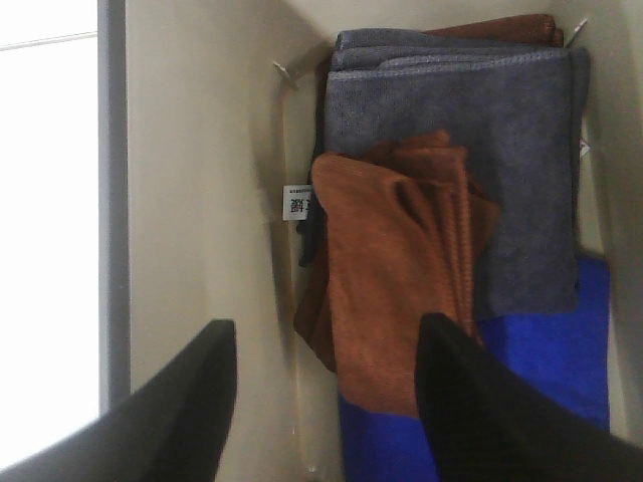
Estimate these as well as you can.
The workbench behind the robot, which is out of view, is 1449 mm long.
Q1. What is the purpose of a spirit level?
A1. A spirit level is used to check whether a surface is perfectly horizontal or vertical.

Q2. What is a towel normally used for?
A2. A towel is normally used for drying or wiping things.

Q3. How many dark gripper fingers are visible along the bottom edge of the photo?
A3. There are two dark gripper fingers visible.

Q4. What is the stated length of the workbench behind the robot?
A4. 1449 mm

Q5. depth of the spot at (x=543, y=371)
Give it in cm. Round it. Tell me briefly.
A5. 31 cm, roughly.

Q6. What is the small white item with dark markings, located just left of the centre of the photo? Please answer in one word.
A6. Label

